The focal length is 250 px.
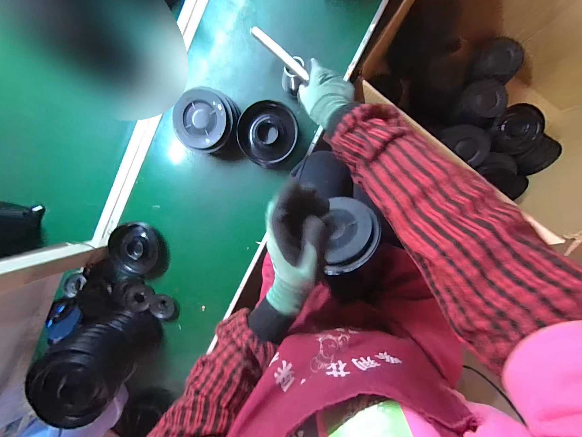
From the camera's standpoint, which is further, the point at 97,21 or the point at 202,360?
the point at 97,21

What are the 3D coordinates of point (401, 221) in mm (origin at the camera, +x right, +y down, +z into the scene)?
(119, 3, 270)

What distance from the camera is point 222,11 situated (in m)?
0.514

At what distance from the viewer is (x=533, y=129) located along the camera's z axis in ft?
2.295

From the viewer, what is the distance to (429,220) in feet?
0.819

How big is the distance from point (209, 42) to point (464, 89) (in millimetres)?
750

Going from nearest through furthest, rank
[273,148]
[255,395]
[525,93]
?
[255,395] → [273,148] → [525,93]

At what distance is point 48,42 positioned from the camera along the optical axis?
63.6 cm

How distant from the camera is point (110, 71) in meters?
0.758

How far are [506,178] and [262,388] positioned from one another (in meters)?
0.869

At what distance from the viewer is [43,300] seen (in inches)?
20.87

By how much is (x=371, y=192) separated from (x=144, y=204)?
0.508 metres

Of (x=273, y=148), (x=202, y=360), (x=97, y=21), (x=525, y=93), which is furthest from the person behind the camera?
(x=525, y=93)

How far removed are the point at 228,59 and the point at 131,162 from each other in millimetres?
313

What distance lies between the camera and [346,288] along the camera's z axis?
1.458 feet

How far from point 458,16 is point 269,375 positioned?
3.242 ft

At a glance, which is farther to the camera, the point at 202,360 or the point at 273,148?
the point at 273,148

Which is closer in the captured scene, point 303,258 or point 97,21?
point 303,258

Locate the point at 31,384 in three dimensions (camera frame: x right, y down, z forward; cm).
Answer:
(-43.0, 27.6, 41.4)

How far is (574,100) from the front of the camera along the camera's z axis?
770 mm

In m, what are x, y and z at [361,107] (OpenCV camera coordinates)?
(0.095, -0.149, 0.336)

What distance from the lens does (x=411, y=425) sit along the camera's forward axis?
17.9 centimetres

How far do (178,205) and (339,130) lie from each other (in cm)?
40.7
